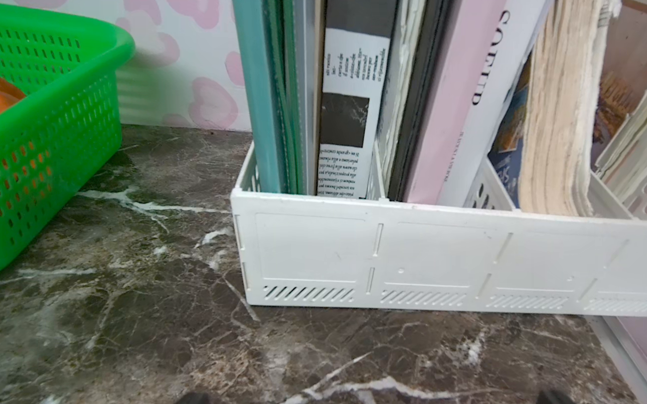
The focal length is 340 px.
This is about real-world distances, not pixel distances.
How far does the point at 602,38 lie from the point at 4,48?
502 millimetres

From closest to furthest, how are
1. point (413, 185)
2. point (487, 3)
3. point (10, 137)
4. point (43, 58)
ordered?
point (487, 3)
point (413, 185)
point (10, 137)
point (43, 58)

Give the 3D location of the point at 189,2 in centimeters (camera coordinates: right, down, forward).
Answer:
(-13.8, -19.6, 38.8)

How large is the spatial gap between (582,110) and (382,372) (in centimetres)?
19.5

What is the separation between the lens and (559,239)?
0.191m

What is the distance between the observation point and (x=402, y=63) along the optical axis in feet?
0.570

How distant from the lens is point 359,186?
25.9cm

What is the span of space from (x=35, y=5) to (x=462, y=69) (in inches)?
17.66

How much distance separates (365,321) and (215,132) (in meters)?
0.281

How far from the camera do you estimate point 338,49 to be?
20.2 centimetres

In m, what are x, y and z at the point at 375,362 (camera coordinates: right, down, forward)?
(0.035, 0.097, 0.209)

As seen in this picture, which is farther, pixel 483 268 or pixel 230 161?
pixel 230 161

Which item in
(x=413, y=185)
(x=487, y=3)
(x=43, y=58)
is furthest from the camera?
(x=43, y=58)

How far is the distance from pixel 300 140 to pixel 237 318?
125 mm

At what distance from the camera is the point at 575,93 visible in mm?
186

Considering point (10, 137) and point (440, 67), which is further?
point (10, 137)

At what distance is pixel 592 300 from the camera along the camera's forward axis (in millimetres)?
225

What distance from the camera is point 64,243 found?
0.279 m

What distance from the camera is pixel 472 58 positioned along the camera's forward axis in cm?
14.1

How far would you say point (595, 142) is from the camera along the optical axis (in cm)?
25.9

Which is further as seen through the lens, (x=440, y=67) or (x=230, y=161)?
(x=230, y=161)

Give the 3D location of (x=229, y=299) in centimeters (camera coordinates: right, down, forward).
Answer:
(-6.4, 6.4, 24.4)

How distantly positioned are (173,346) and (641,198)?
38.4cm
